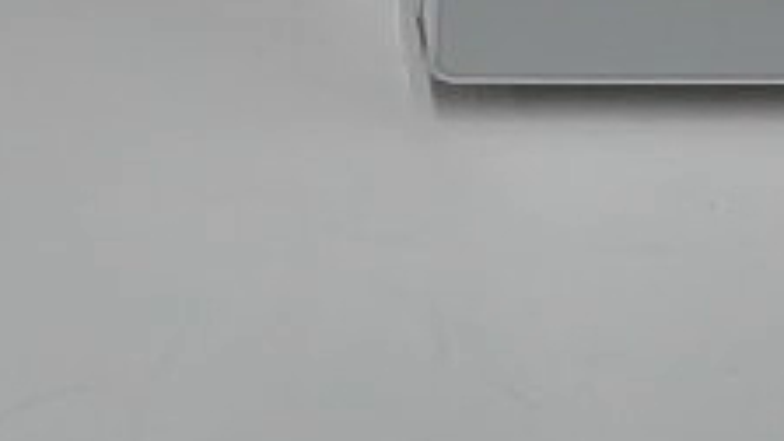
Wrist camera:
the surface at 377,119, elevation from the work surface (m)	0.00
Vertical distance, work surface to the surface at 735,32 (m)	0.03
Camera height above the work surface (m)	0.35
